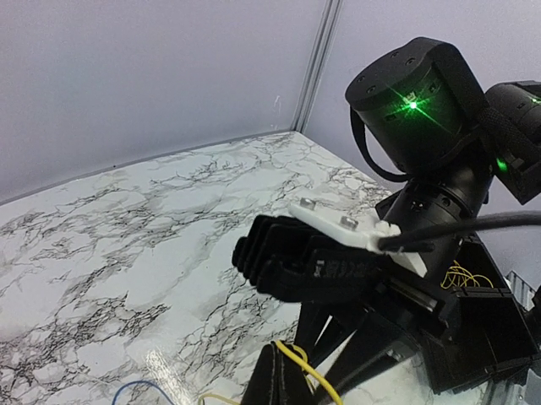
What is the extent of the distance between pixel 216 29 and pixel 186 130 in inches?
9.08

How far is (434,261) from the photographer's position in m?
0.144

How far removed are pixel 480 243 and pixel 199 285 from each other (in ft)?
1.528

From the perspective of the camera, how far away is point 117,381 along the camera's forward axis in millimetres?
220

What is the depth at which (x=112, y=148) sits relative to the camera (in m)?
0.493

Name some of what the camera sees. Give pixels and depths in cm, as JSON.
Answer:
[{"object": "small green light", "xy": [412, 104], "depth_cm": 12.4}]

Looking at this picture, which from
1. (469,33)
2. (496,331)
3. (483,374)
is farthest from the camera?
(469,33)

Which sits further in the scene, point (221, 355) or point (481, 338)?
point (481, 338)

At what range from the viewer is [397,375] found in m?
0.289

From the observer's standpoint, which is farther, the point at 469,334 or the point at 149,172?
the point at 149,172

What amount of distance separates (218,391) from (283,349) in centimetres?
22.0

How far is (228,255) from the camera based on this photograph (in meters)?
0.393

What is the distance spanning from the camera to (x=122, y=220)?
0.393 metres

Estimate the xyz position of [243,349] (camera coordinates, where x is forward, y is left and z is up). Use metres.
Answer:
(0.288, 0.035, -0.156)

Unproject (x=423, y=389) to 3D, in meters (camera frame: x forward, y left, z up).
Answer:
(0.275, -0.184, -0.227)

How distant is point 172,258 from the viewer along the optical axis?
0.365m

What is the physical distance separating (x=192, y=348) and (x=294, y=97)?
2.299ft

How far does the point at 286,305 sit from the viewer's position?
0.347 m
